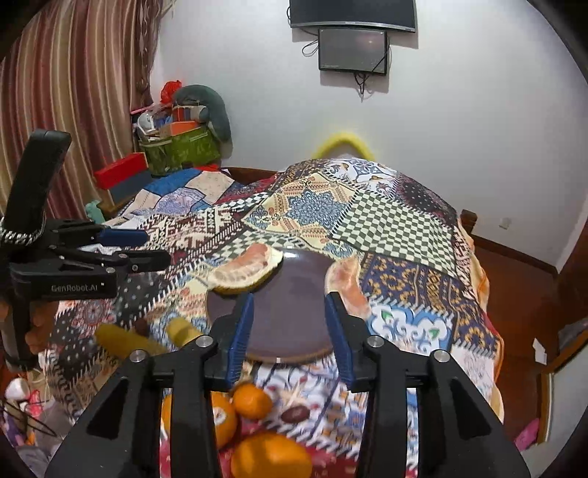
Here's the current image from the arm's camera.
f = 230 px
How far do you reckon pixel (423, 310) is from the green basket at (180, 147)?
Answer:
about 159.3 centimetres
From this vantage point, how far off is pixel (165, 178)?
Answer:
about 96.0 centimetres
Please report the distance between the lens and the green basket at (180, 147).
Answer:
about 132.9 centimetres
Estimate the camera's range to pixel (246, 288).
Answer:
about 29.0 centimetres
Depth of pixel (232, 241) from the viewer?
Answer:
about 40.1 centimetres
